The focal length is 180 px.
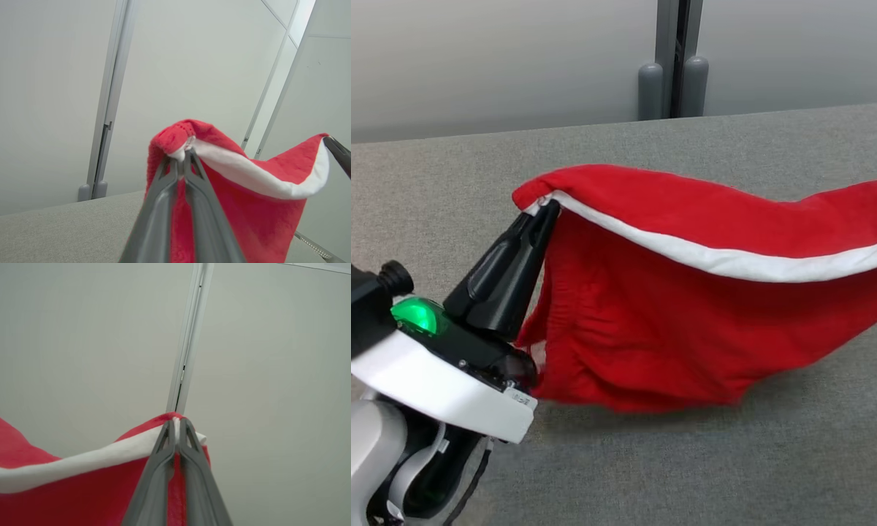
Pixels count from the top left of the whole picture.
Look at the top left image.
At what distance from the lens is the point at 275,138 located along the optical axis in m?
1.013

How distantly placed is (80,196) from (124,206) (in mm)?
340

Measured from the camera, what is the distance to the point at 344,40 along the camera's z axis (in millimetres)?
830

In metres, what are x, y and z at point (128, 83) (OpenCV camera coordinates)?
(-0.175, -0.180, 0.693)

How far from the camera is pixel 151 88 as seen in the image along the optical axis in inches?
29.74

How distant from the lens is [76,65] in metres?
0.565

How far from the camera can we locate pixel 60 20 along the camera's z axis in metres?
0.504

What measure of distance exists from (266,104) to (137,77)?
0.968 meters

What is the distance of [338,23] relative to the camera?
0.852m

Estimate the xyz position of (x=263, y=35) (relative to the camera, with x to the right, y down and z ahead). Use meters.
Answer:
(0.542, -0.595, 1.085)

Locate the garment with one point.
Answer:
[263,211]

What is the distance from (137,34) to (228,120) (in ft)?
2.481

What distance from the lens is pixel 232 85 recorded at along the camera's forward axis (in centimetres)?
106.5

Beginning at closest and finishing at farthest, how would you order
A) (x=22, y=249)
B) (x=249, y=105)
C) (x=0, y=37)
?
(x=22, y=249)
(x=0, y=37)
(x=249, y=105)

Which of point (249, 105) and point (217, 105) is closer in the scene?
point (217, 105)

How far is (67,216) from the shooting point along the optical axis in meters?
0.386

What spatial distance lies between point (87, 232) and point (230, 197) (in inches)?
13.66

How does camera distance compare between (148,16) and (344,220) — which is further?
(344,220)
